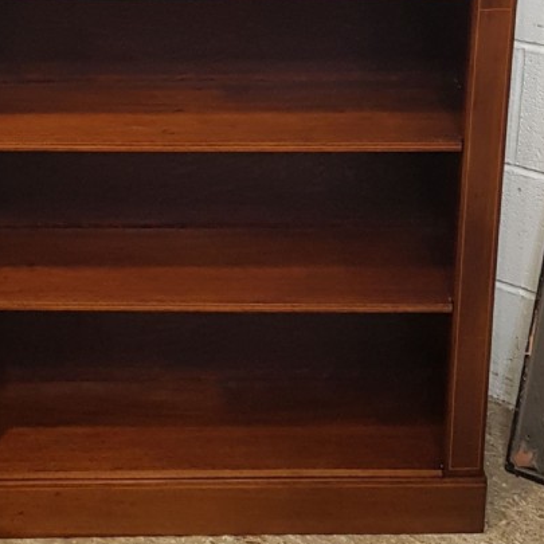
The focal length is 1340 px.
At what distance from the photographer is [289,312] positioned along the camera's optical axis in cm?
223

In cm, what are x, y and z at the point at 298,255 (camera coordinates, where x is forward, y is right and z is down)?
(221, 4, -3)

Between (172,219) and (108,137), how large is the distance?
365 mm

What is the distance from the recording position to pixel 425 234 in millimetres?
2269

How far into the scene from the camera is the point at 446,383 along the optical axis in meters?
2.20

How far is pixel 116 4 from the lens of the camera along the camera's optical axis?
2183 millimetres

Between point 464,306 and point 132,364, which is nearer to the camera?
point 464,306

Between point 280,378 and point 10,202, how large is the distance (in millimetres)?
570

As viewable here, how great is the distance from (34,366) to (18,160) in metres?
0.38

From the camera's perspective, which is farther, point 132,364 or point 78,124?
point 132,364

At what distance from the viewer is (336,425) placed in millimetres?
2305

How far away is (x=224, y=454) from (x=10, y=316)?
0.48m

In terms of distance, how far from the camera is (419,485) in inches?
86.6

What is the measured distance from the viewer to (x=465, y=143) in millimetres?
1961

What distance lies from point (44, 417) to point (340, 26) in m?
0.83

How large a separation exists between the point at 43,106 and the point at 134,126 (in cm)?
16

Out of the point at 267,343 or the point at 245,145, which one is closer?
the point at 245,145

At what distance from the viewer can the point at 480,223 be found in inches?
79.1

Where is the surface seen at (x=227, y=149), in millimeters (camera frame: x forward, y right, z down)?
(1928, -64, -176)

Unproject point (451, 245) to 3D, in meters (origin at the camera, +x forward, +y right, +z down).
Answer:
(2.20, 0.29, -0.05)

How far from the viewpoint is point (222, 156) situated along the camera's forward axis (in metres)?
2.35
